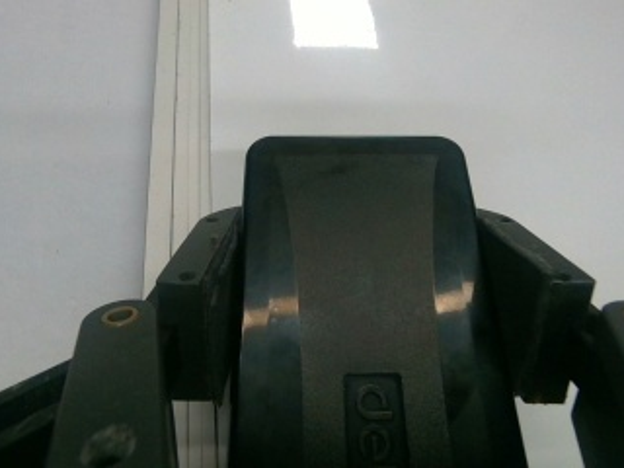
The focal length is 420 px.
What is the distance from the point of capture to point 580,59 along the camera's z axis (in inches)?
6.59

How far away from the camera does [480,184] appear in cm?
13.8

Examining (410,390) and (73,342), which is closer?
(410,390)

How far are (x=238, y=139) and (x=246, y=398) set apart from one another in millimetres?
88

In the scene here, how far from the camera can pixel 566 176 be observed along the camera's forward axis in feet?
0.471

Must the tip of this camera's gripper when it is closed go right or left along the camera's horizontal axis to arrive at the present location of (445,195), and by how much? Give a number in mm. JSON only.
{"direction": "right", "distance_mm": 19}

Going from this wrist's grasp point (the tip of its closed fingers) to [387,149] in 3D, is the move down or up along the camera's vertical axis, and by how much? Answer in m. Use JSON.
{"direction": "up", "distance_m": 0.021}

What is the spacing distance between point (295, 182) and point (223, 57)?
8.4cm

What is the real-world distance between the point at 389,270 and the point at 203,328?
3.5cm

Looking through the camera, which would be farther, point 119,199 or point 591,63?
point 591,63

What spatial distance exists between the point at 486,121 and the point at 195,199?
0.340ft

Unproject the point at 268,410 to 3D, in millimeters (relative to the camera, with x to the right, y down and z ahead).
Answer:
(-7, 28, 68)

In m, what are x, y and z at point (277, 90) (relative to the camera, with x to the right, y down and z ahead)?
(-0.012, -0.049, 0.144)

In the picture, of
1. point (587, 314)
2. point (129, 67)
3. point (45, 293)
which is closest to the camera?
point (587, 314)

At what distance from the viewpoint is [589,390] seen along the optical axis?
2.50 inches

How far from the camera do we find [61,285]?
0.378 feet

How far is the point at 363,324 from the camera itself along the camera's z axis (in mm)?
75

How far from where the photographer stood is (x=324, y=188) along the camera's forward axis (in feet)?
0.286

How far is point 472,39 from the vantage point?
0.165 metres

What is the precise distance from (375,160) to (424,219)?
0.054 feet

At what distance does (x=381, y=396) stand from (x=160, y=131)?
98 mm

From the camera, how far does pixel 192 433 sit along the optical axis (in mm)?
87

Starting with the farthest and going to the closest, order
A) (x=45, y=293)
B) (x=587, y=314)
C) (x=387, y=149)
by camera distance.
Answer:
(x=45, y=293), (x=387, y=149), (x=587, y=314)

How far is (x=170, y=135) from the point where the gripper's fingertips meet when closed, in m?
0.061

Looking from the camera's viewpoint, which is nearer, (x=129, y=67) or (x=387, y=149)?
(x=387, y=149)

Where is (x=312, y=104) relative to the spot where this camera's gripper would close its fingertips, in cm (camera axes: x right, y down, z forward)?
(-0.9, -4.6, 3.2)

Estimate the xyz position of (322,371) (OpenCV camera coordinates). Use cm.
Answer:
(0.2, 2.3, 7.1)
